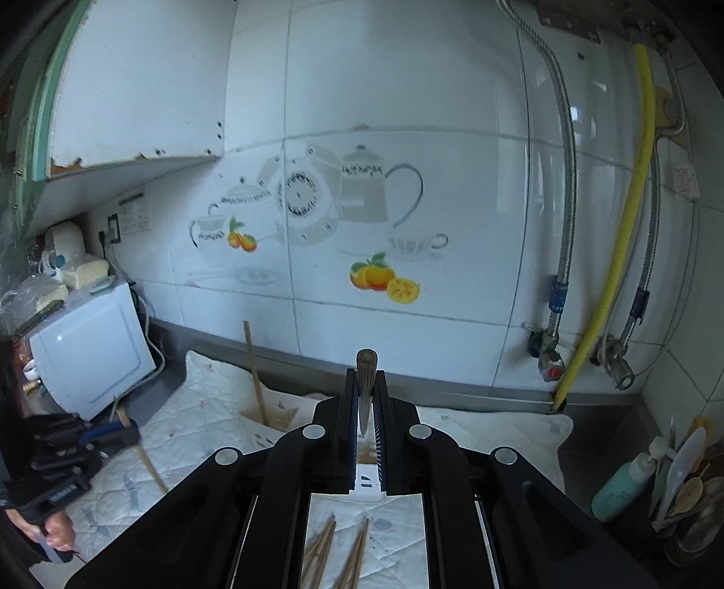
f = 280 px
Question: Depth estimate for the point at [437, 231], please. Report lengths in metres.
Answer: About 0.340 m.

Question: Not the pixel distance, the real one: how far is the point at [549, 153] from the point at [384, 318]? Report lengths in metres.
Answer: About 0.327 m.

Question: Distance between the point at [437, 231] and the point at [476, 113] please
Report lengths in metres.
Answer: About 0.165 m.

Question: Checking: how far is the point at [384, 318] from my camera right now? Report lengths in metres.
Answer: About 0.407 m.

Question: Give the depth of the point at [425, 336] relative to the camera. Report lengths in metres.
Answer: About 0.398 m.

